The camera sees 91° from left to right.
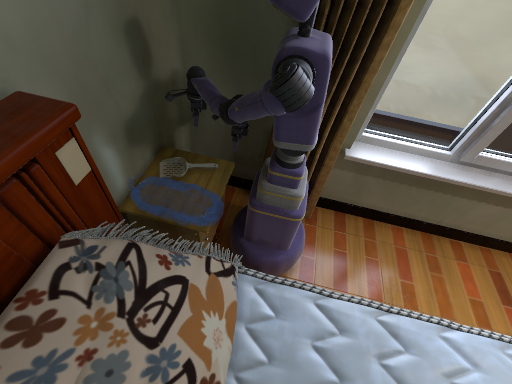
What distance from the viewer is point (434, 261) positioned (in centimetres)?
161.1

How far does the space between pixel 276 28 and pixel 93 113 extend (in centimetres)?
77.4

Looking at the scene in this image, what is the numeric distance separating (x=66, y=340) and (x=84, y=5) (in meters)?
0.815

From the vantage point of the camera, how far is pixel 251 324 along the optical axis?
78.6 cm

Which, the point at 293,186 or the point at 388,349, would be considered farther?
the point at 293,186

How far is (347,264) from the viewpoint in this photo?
1529 mm

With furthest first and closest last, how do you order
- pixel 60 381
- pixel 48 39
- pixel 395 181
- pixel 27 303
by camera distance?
pixel 395 181
pixel 48 39
pixel 27 303
pixel 60 381

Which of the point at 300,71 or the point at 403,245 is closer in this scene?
the point at 300,71

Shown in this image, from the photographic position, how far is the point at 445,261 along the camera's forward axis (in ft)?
5.316

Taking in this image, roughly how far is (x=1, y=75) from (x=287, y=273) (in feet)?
4.483

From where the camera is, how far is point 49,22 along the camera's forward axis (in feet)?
1.968

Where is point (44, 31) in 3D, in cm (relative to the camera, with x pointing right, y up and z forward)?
(-49.8, 37.8, 59.3)

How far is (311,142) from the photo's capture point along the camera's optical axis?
2.709 feet

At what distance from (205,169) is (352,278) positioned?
104.7cm

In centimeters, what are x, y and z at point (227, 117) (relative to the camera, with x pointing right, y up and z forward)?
(-8.9, 23.2, 78.4)

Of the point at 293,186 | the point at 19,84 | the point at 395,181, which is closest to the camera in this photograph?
the point at 19,84

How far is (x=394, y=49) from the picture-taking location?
1007 mm

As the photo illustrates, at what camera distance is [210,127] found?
1489 millimetres

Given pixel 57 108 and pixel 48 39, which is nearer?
pixel 57 108

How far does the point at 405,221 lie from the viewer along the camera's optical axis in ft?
5.611

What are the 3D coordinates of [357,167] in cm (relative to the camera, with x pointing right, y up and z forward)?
(59.4, 14.3, 147.6)

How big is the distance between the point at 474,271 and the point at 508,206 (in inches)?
17.72

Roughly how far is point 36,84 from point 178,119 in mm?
854
